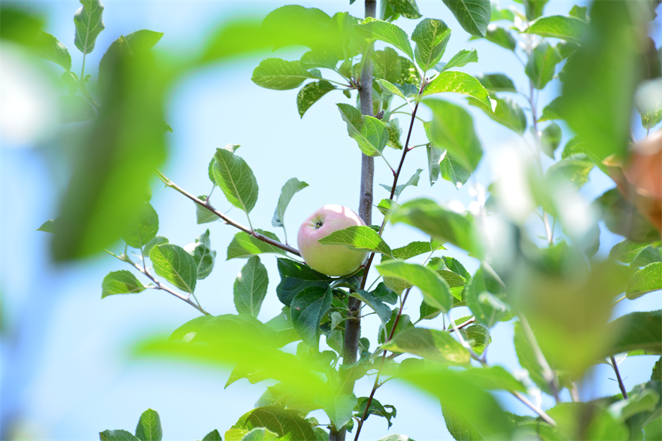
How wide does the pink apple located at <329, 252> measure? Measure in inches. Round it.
3 in

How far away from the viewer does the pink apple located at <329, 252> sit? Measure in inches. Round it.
24 in

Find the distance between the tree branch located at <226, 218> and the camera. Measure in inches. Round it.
25 in

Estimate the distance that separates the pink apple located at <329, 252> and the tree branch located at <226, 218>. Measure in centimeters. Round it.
11 cm

